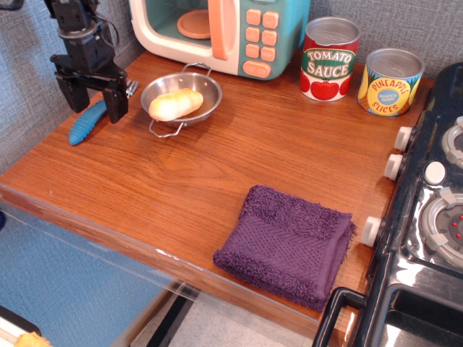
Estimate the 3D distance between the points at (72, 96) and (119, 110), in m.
0.060
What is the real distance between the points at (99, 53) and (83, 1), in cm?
5.8
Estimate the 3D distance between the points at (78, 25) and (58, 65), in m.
0.081
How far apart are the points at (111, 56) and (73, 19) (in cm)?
6.8
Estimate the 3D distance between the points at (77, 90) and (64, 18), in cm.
10.4
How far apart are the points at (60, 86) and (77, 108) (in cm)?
3.4
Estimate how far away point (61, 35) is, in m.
0.454
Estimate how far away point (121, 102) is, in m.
0.521
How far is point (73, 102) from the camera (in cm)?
53.1
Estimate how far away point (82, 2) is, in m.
0.442
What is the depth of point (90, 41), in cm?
47.0
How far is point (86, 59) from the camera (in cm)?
47.4
